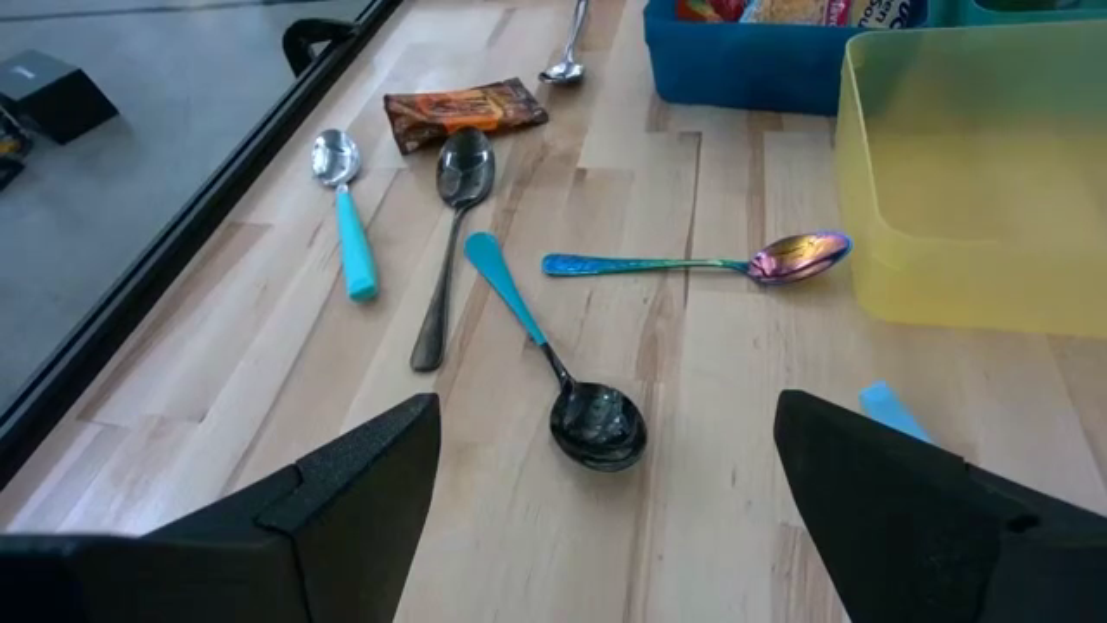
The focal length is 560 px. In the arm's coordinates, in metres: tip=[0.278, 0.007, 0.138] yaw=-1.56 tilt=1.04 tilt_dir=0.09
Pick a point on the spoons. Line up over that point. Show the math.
Spoons: pixel (454, 244)
Where the gripper would land: (639, 599)
Error right in the image ≈ -0.104 m
Error up in the image ≈ 0.222 m
Image right, in the arm's axes = (cos(yaw), sin(yaw)) = (cos(-1.56), sin(-1.56)) = (0.011, -1.000)
Image up, in the arm's axes = (-sin(yaw), cos(yaw)) = (1.000, 0.011)
Move = error right × image right + error up × image up = -0.104 × (0.011, -1.000) + 0.222 × (1.000, 0.011) = (0.221, 0.106) m
Target = tip + move = (0.278, 0.007) + (0.221, 0.106) = (0.499, 0.113) m
Length of the move = √(0.221² + 0.106²) = 0.245 m
Lined up before moving (within 0.02 m)? 0.245 ≥ 0.02, so no
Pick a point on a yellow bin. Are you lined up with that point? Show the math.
Yellow bin: pixel (969, 192)
Where the gripper would land: (639, 599)
Error right in the image ≈ 0.222 m
Error up in the image ≈ 0.220 m
Image right, in the arm's axes = (cos(yaw), sin(yaw)) = (cos(-1.56), sin(-1.56)) = (0.011, -1.000)
Image up, in the arm's axes = (-sin(yaw), cos(yaw)) = (1.000, 0.011)
Move = error right × image right + error up × image up = 0.222 × (0.011, -1.000) + 0.220 × (1.000, 0.011) = (0.222, -0.220) m
Target = tip + move = (0.278, 0.007) + (0.222, -0.220) = (0.500, -0.213) m
Length of the move = √(0.222² + (-0.220)²) = 0.313 m
Lined up (within 0.02 m)? 0.313 ≥ 0.02, so no
